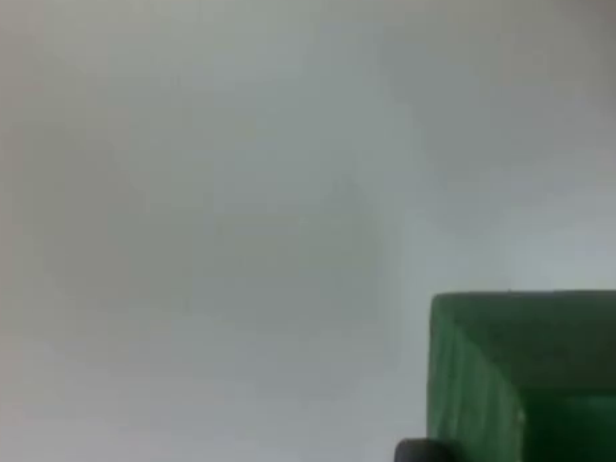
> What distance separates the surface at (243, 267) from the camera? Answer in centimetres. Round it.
about 24 centimetres
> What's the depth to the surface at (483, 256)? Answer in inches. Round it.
about 9 inches
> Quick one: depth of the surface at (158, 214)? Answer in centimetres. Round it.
about 23 centimetres
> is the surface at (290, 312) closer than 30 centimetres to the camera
yes
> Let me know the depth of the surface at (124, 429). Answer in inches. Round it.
about 9 inches
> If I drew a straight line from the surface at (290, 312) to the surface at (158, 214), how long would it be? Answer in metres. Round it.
about 0.05 metres
